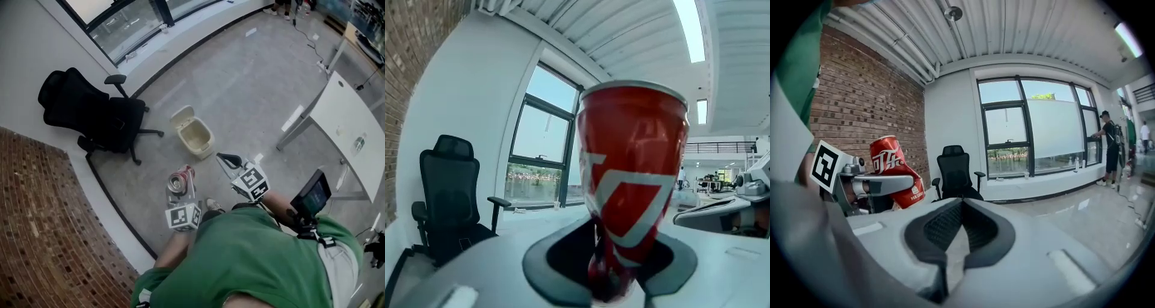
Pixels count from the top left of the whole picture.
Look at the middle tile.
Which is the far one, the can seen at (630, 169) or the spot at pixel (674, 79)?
spot at pixel (674, 79)

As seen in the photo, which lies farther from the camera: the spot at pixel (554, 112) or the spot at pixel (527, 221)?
spot at pixel (554, 112)

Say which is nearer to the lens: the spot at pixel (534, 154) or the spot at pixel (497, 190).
spot at pixel (497, 190)

